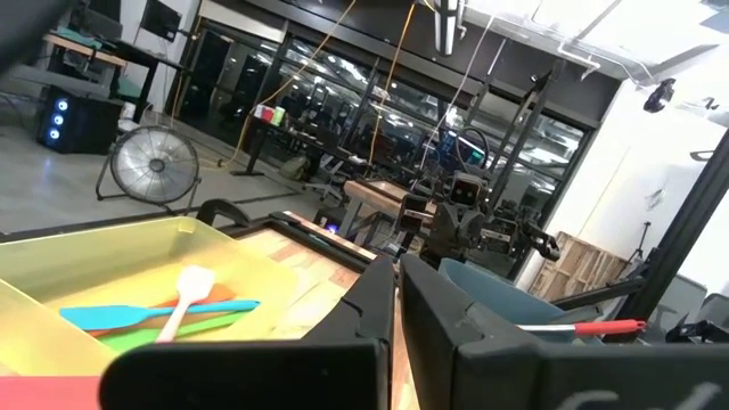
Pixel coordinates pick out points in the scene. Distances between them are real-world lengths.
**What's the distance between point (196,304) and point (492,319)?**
My estimate is 0.43 meters.

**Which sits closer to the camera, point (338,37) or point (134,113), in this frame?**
Should be point (134,113).

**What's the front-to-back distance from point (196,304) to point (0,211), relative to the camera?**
1.47 meters more distance.

